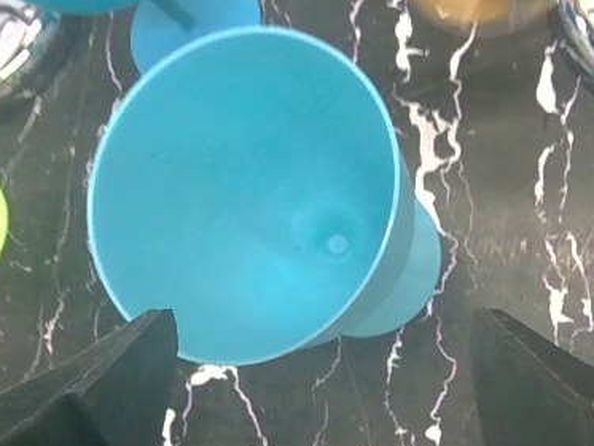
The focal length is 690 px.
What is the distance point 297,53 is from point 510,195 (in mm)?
168

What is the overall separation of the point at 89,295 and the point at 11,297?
4.8cm

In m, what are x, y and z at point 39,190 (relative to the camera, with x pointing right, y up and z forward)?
(-0.141, 0.018, 0.386)

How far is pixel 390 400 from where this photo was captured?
315 millimetres

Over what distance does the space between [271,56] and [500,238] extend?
0.555 feet

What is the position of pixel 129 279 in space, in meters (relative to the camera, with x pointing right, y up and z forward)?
(-0.045, -0.015, 0.187)

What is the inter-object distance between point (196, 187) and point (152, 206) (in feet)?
0.067

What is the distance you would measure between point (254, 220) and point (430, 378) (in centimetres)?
12.2

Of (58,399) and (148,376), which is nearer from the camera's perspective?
(58,399)

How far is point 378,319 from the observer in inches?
12.21

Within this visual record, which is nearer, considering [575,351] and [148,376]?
[148,376]

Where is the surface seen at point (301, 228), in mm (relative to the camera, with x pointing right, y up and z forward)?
(2, -2, 267)

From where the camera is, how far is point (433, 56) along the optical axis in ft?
1.095

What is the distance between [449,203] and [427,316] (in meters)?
0.054

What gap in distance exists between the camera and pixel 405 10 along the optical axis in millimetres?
341

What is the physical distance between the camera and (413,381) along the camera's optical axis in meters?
0.314

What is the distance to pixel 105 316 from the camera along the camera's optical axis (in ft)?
1.191

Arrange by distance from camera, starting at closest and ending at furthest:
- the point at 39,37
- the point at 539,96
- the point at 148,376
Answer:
the point at 148,376, the point at 539,96, the point at 39,37

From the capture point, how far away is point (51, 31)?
0.387 m

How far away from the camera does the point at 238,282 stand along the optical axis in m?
0.237

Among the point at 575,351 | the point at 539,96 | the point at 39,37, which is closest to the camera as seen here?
the point at 575,351

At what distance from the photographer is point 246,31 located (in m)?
0.178
